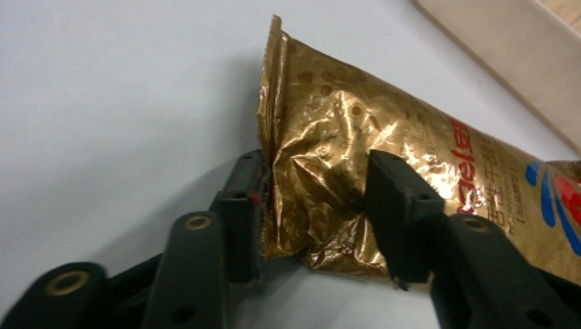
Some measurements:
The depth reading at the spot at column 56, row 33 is 11.5 centimeters.
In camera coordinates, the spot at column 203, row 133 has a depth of 11.7 centimeters.
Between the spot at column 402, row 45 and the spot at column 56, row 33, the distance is 19.4 centimeters.
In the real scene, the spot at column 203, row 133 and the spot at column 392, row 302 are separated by 9.6 centimeters, point to point.
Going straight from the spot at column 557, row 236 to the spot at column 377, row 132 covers 8.4 centimeters.
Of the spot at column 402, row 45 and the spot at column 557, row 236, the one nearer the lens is the spot at column 557, row 236.
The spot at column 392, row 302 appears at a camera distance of 11.0 centimeters.
